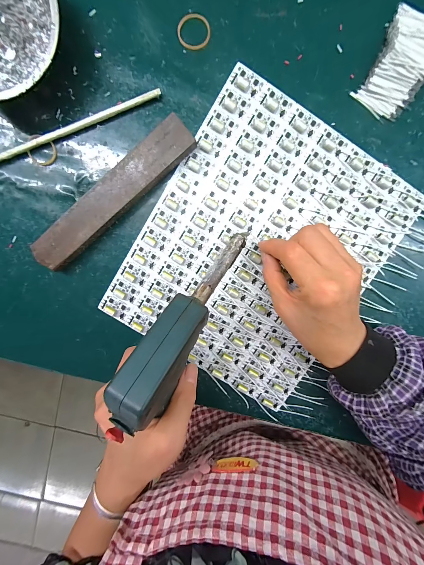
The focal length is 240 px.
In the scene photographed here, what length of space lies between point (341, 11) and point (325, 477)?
425mm

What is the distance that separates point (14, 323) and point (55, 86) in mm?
253

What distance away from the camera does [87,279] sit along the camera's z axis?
0.27 m

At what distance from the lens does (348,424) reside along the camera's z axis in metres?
0.29

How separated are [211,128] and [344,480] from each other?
1.129 feet

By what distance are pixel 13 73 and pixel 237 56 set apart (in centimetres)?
21.2

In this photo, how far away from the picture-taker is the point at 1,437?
118.5 cm

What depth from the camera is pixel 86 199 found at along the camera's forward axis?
236mm

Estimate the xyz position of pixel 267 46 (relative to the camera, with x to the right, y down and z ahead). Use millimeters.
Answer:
(54, -230, 233)

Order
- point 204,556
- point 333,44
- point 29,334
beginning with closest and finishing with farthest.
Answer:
point 204,556 < point 333,44 < point 29,334

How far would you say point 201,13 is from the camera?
0.23 m

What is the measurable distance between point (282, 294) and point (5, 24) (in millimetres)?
357

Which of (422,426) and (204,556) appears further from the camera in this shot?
(422,426)

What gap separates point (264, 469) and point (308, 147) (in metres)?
0.31

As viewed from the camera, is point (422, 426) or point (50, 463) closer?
point (422, 426)

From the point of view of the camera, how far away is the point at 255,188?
250mm

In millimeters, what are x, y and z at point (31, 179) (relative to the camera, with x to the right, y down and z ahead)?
(-188, -107, 248)

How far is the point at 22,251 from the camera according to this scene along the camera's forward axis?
26.1 cm

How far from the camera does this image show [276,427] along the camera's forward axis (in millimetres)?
325

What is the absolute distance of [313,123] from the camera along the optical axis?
0.793 feet

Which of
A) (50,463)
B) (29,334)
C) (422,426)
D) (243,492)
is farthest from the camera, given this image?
(50,463)

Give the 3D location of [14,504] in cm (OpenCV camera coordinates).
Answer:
(-106.4, 119.7, 128.4)

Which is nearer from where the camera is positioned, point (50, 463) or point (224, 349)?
point (224, 349)
